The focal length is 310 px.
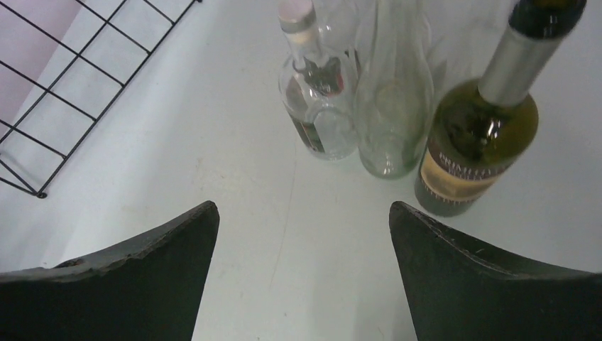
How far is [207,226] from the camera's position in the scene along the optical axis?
0.137 metres

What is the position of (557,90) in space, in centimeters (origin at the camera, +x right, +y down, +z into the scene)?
(35.3, -11.2, 42.0)

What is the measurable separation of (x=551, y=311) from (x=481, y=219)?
0.377 m

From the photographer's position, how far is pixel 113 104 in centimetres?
60.9

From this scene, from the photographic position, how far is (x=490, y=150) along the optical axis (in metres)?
0.227

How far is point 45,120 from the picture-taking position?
0.636 meters

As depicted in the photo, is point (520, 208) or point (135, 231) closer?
point (520, 208)

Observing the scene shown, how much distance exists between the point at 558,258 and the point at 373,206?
0.709 ft

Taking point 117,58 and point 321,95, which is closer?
point 321,95

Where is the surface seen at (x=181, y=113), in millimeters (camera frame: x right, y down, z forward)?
(-224, -106, 559)

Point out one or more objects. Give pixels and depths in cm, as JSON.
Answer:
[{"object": "yellow label", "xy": [454, 184], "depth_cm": 27.9}]

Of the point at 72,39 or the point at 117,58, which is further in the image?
the point at 72,39

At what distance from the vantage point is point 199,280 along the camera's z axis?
0.409 feet

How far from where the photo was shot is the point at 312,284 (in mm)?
397

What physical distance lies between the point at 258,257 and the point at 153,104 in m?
0.368

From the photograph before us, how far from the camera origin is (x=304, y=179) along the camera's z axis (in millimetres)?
455

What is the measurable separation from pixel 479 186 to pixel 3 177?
2.689ft

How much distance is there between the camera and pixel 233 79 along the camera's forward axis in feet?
1.840
